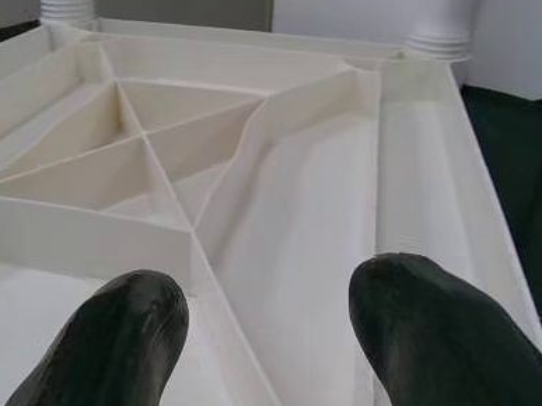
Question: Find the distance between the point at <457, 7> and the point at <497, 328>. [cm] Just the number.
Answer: 44.2

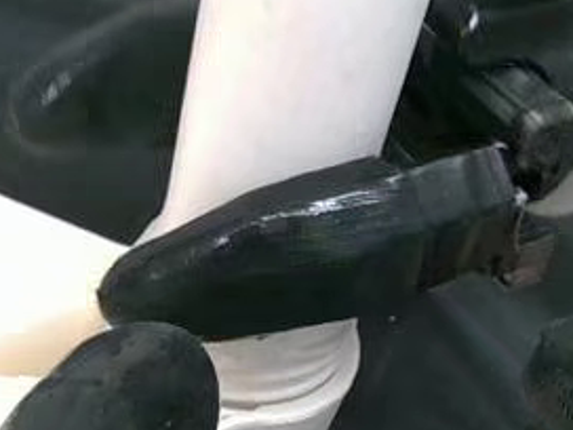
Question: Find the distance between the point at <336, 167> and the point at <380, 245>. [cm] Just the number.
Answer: 1.5

